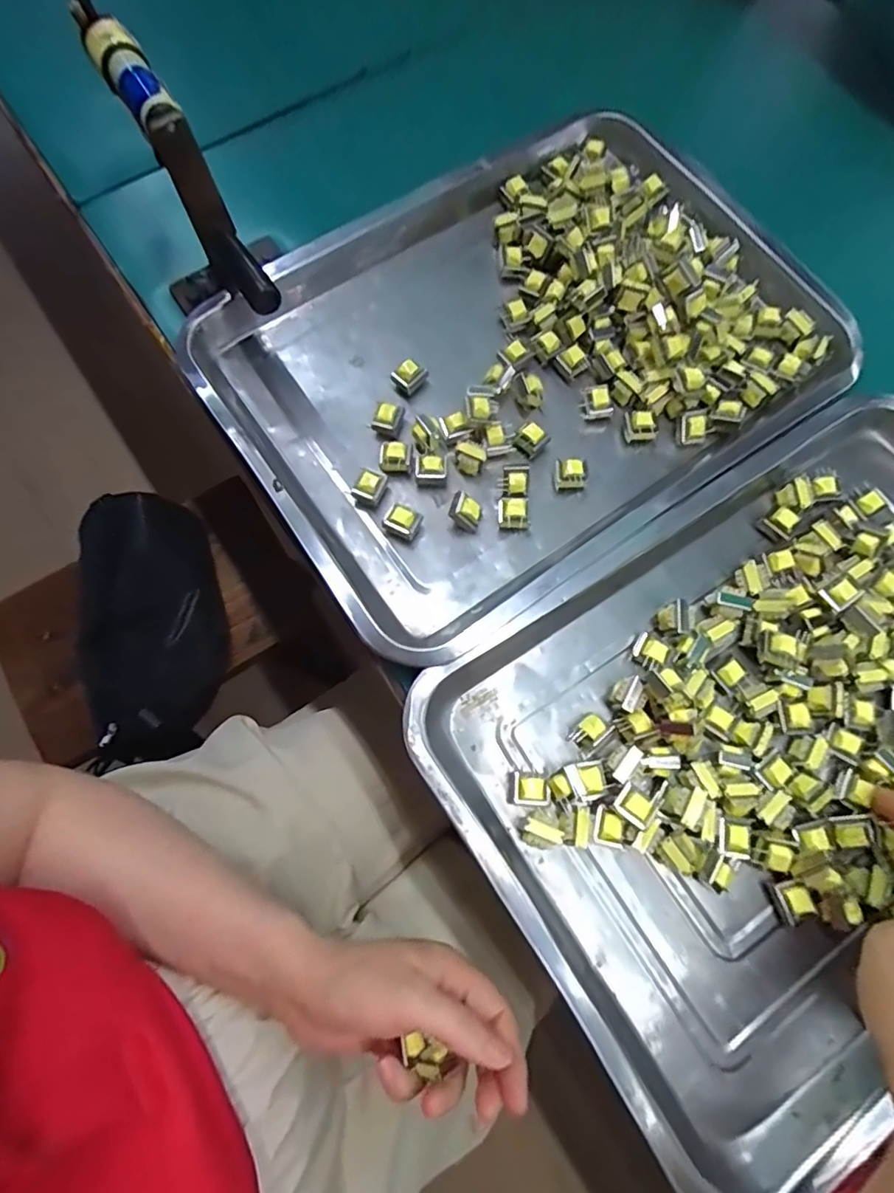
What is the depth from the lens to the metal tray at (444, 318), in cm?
36.6
